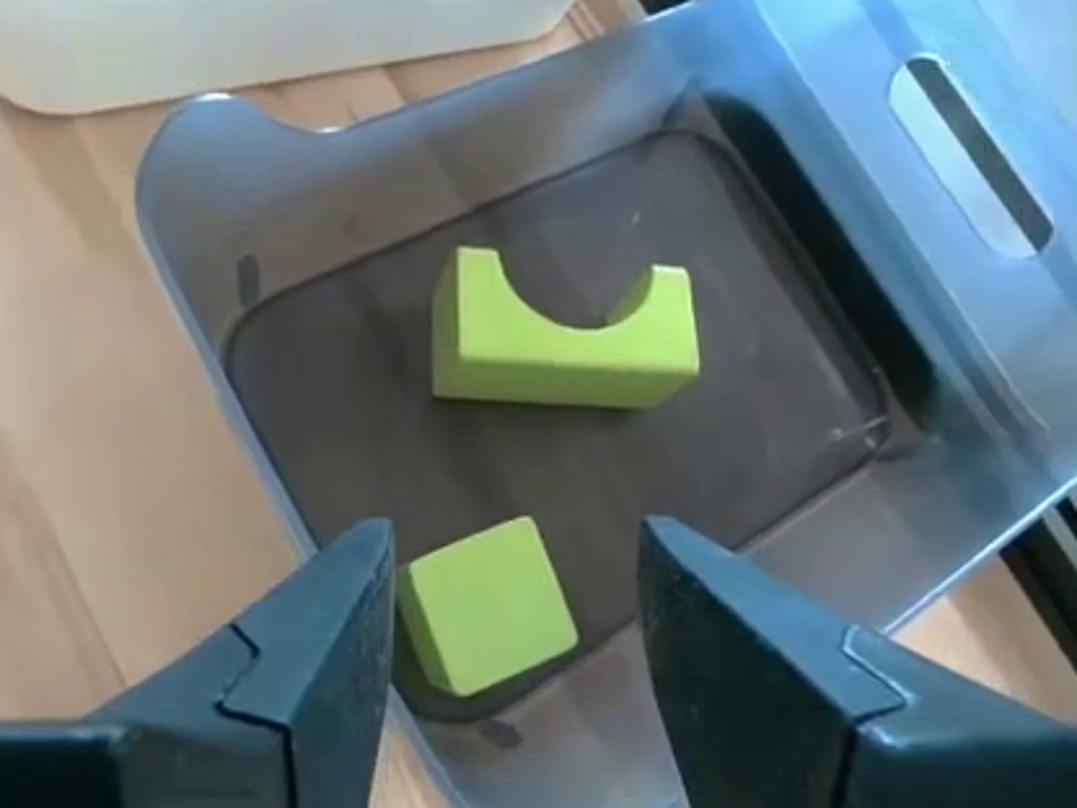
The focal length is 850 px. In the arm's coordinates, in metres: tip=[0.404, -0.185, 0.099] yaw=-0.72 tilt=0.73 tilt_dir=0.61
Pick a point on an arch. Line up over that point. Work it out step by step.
Arch: at (560, 337)
Going straight down, the gripper lands at: (423, 614)
Gap right in the picture ≈ 0.032 m
Gap up in the picture ≈ 0.065 m
Picture right, in the arm's axes = (cos(yaw), sin(yaw)) = (cos(-0.72), sin(-0.72)) = (0.752, -0.659)
Picture up, in the arm's axes = (-sin(yaw), cos(yaw)) = (0.659, 0.752)
Move = gap right × picture right + gap up × picture up = 0.032 × (0.752, -0.659) + 0.065 × (0.659, 0.752) = (0.067, 0.028) m
Goal = tip + move = (0.404, -0.185) + (0.067, 0.028) = (0.471, -0.157) m
Length of the move = √(0.067² + 0.028²) = 0.073 m
Lined up to begin with (within 0.02 m)? 0.073 ≥ 0.02, so no
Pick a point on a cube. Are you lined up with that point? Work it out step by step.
Cube: at (490, 607)
Going straight down, the gripper lands at: (423, 614)
Gap right in the picture ≈ 0.015 m
Gap up in the picture ≈ 0.003 m
Picture right, in the arm's axes = (cos(yaw), sin(yaw)) = (cos(-0.72), sin(-0.72)) = (0.752, -0.659)
Picture up, in the arm's axes = (-sin(yaw), cos(yaw)) = (0.659, 0.752)
Move = gap right × picture right + gap up × picture up = 0.015 × (0.752, -0.659) + 0.003 × (0.659, 0.752) = (0.013, -0.008) m
Goal = tip + move = (0.404, -0.185) + (0.013, -0.008) = (0.417, -0.193) m
Length of the move = √(0.013² + (-0.008)²) = 0.015 m
Lined up (within 0.02 m)? 0.015 < 0.02, so yes
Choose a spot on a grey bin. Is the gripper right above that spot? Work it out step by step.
Grey bin: at (819, 226)
Going straight down, the gripper lands at: (423, 614)
Gap right in the picture ≈ 0.125 m
Gap up in the picture ≈ 0.120 m
Picture right, in the arm's axes = (cos(yaw), sin(yaw)) = (cos(-0.72), sin(-0.72)) = (0.752, -0.659)
Picture up, in the arm's axes = (-sin(yaw), cos(yaw)) = (0.659, 0.752)
Move = gap right × picture right + gap up × picture up = 0.125 × (0.752, -0.659) + 0.120 × (0.659, 0.752) = (0.173, 0.008) m
Goal = tip + move = (0.404, -0.185) + (0.173, 0.008) = (0.577, -0.177) m
Length of the move = √(0.173² + 0.008²) = 0.173 m
Lined up (within 0.02 m)? 0.173 ≥ 0.02, so no
